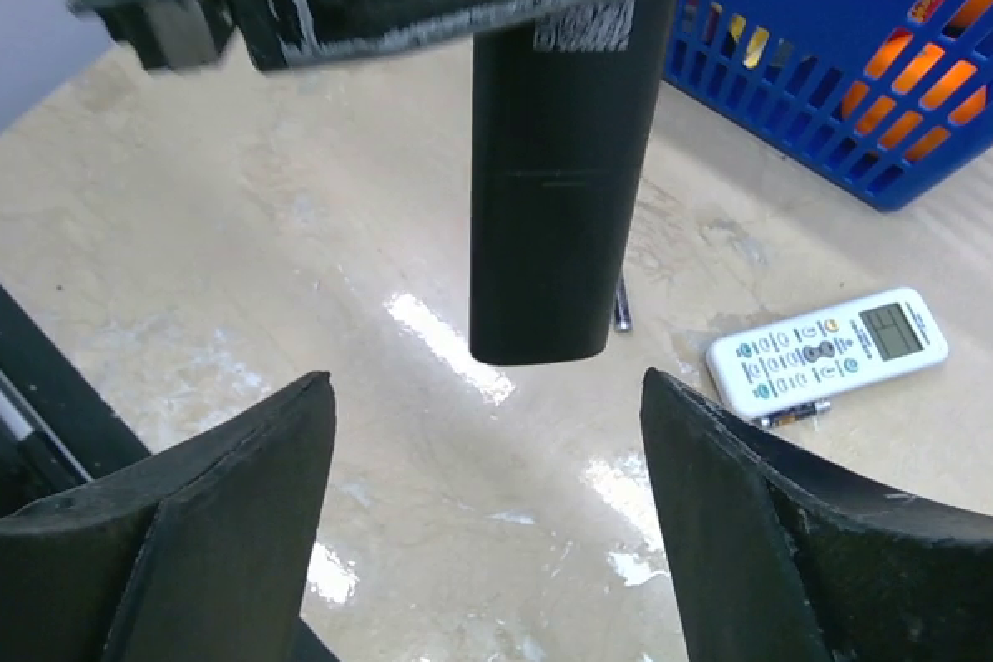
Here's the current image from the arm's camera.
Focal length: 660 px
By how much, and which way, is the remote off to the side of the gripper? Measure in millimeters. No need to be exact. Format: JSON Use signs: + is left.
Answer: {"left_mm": -184}
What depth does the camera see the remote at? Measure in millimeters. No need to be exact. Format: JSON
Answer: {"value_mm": 368}
